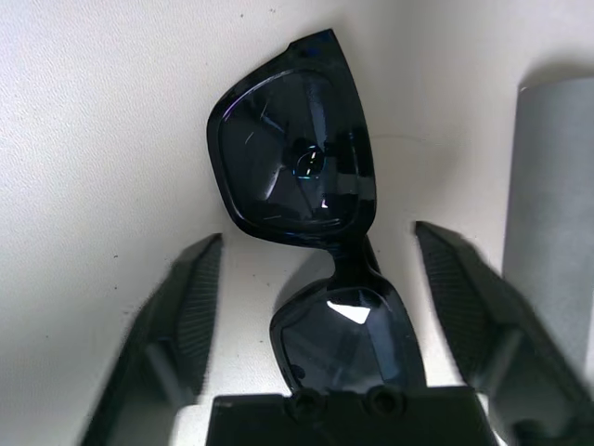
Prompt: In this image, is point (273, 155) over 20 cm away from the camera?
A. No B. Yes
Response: A

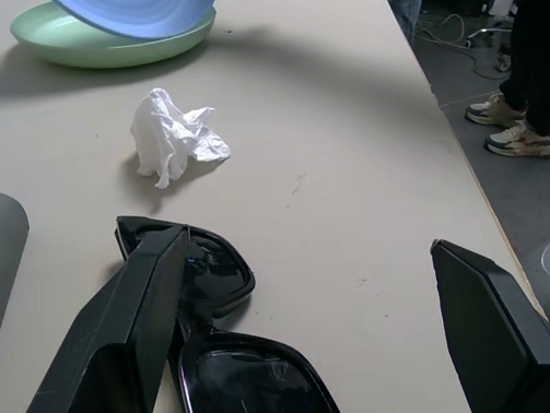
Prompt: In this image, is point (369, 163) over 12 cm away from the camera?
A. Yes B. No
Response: A

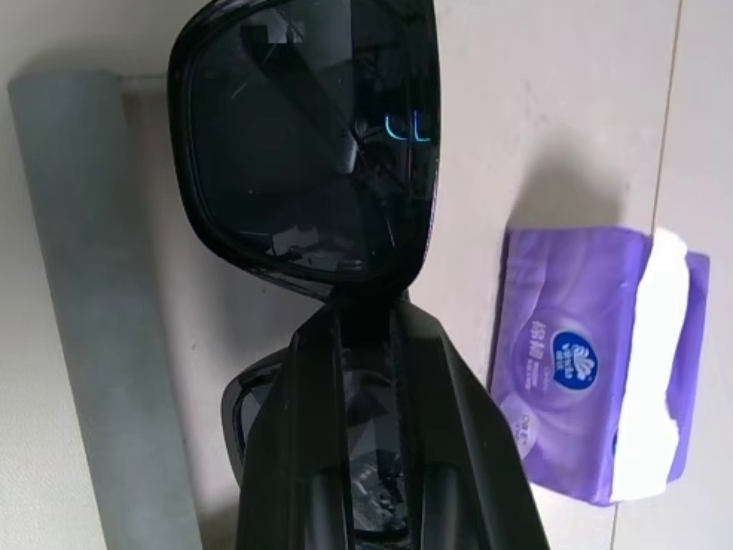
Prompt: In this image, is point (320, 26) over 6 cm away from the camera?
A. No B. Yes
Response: B

